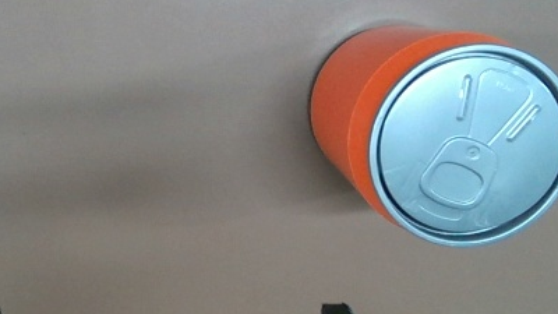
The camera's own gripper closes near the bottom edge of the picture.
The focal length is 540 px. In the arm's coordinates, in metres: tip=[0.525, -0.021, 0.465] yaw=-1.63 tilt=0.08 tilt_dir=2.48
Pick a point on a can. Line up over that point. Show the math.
Can: pixel (451, 127)
Going straight down, the gripper lands at: (202, 95)
Offset right in the image ≈ 0.200 m
Offset up in the image ≈ 0.002 m
Image right, in the arm's axes = (cos(yaw), sin(yaw)) = (cos(-1.63), sin(-1.63)) = (-0.059, -0.998)
Image up, in the arm's axes = (-sin(yaw), cos(yaw)) = (0.998, -0.059)
Move = offset right × image right + offset up × image up = 0.200 × (-0.059, -0.998) + 0.002 × (0.998, -0.059) = (-0.010, -0.200) m
New position = tip + move = (0.525, -0.021) + (-0.010, -0.200) = (0.515, -0.221) m
Distance to move = √((-0.010)² + (-0.200)²) = 0.200 m
Lined up before moving (within 0.02 m)? 0.200 ≥ 0.02, so no
